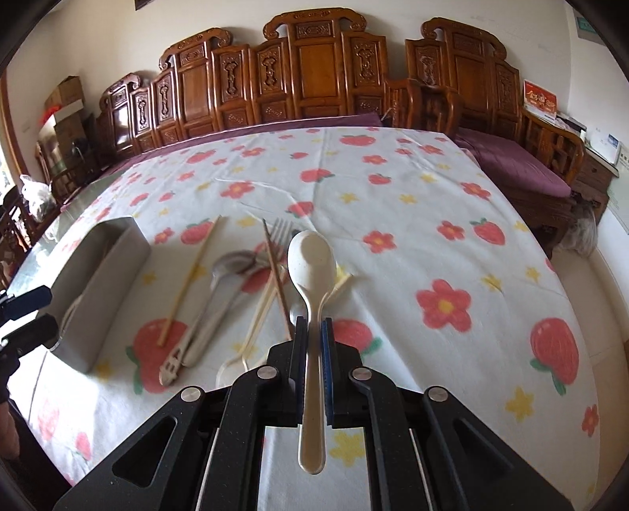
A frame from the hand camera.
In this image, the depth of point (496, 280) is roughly 8 in.
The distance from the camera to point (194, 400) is 2 in.
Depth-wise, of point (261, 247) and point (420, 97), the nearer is point (261, 247).
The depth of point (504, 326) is 6 in.
